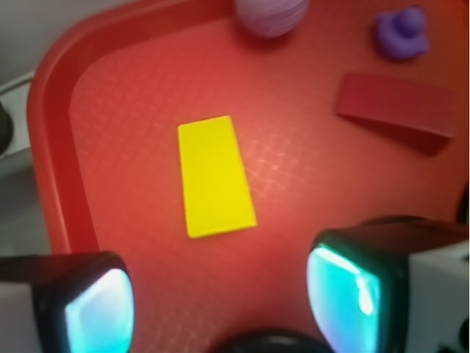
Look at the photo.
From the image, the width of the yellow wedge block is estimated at 3.0 cm.
